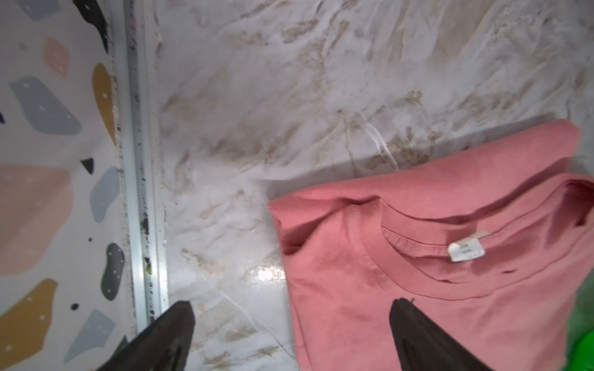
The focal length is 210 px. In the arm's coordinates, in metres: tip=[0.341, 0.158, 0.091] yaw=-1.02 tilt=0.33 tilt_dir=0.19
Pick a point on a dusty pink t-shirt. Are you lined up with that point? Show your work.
Dusty pink t-shirt: at (366, 233)
Going straight down, the gripper lands at: (283, 245)
Offset right in the picture ≈ 0.064 m
Offset up in the picture ≈ 0.008 m
Picture right, in the arm's axes = (cos(yaw), sin(yaw)) = (cos(-1.02), sin(-1.02)) = (0.523, -0.852)
Picture up, in the arm's axes = (-sin(yaw), cos(yaw)) = (0.852, 0.523)
Move = offset right × picture right + offset up × picture up = 0.064 × (0.523, -0.852) + 0.008 × (0.852, 0.523) = (0.040, -0.050) m
Goal = tip + move = (0.341, 0.158) + (0.040, -0.050) = (0.381, 0.108) m
Length of the move = √(0.040² + (-0.050)²) = 0.064 m
Lined up (within 0.02 m)? 0.064 ≥ 0.02, so no
